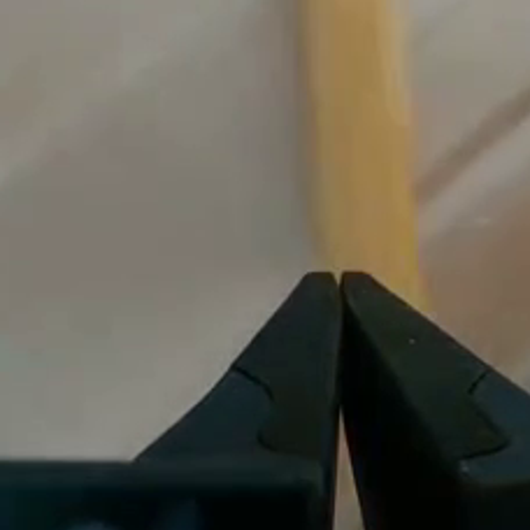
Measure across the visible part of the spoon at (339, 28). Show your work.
Actual size ≈ 1.5 cm
Edges: (300, 31), (399, 24)
Size in pixels = sqrt((399 - 300)^2 + (31 - 24)^2) = 99 px
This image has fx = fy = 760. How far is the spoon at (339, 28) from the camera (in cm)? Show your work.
Depth = focal length * actual size / size in pixels = 760 * 1.5 / 99 = 11.5 cm
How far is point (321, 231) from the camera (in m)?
0.117
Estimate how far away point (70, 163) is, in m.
0.099
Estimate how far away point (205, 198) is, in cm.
10.8
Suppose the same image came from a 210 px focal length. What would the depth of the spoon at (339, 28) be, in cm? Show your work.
Depth = focal length * actual size / size in pixels = 210 * 1.5 / 99 = 3.2 cm
